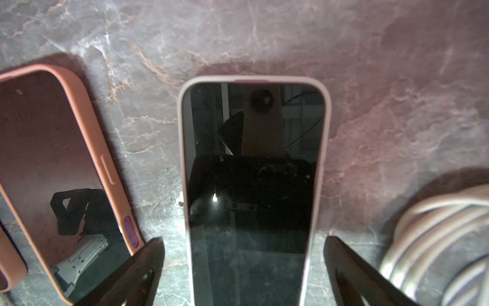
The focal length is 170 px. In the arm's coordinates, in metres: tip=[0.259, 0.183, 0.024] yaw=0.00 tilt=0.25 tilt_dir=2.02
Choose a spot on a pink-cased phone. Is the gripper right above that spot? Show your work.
Pink-cased phone: pixel (72, 84)
Going straight down, the gripper lands at: (244, 234)
Offset right in the picture ≈ -0.095 m
Offset up in the picture ≈ 0.081 m
Picture right, in the arm's axes = (cos(yaw), sin(yaw)) = (cos(0.00), sin(0.00)) = (1.000, 0.000)
Picture up, in the arm's axes = (-sin(yaw), cos(yaw)) = (0.000, 1.000)
Move = offset right × picture right + offset up × picture up = -0.095 × (1.000, 0.000) + 0.081 × (0.000, 1.000) = (-0.095, 0.081) m
New position = tip + move = (0.259, 0.183) + (-0.095, 0.081) = (0.164, 0.264) m
Length of the move = √((-0.095)² + 0.081²) = 0.125 m
Lined up (within 0.02 m)? 0.125 ≥ 0.02, so no
